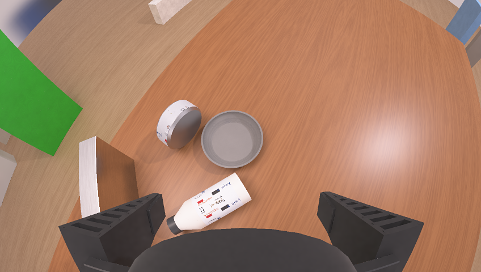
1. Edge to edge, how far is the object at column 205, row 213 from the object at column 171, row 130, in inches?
3.5
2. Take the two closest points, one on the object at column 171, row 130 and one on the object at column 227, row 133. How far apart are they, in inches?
0.4
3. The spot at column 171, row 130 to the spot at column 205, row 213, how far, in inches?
5.4
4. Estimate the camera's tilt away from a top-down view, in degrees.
23
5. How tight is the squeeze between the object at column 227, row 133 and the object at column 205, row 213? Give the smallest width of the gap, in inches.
0.4
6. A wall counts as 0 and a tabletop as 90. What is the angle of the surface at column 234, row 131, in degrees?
90
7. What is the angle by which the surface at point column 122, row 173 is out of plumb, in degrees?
0
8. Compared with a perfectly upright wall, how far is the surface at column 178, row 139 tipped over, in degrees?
0
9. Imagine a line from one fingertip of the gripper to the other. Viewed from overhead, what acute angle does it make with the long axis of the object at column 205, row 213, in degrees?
31
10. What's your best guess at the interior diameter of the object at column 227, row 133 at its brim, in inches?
4.1
